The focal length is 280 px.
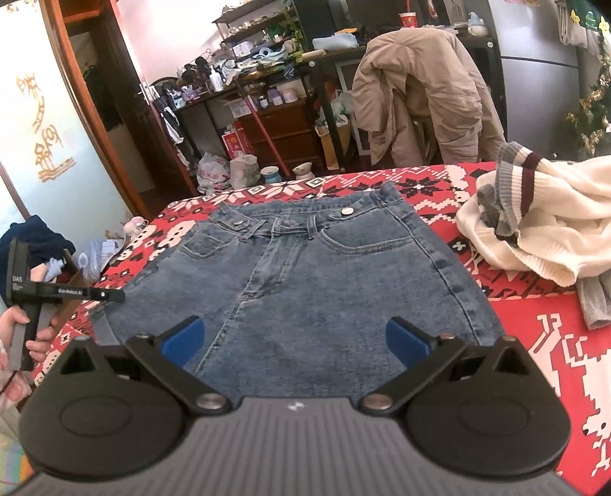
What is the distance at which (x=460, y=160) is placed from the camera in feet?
2.866

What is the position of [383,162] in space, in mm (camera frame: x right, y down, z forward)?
(377, -371, 1120)

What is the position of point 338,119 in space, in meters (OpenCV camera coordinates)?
(0.251, -0.759, 1.510)

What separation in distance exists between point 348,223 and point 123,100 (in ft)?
9.441

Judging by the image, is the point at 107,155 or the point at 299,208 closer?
the point at 299,208

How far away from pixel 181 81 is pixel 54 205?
1.353 metres

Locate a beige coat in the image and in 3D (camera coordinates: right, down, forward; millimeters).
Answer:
(420, 95), at (444, -544, 822)

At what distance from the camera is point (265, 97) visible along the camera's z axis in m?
1.639

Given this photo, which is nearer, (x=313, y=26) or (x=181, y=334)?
(x=181, y=334)

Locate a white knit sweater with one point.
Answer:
(542,229)

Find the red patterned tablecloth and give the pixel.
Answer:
(535, 343)

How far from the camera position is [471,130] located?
2.473 feet

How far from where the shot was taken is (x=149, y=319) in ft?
1.085

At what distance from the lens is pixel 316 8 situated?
109.4 centimetres

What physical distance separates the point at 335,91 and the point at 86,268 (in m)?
1.743

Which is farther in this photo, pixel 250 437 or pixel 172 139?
pixel 172 139

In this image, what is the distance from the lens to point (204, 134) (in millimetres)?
2272

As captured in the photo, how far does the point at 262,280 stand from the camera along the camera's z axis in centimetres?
32.3

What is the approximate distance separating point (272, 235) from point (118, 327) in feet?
0.852

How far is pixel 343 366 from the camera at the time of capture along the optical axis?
21.5cm
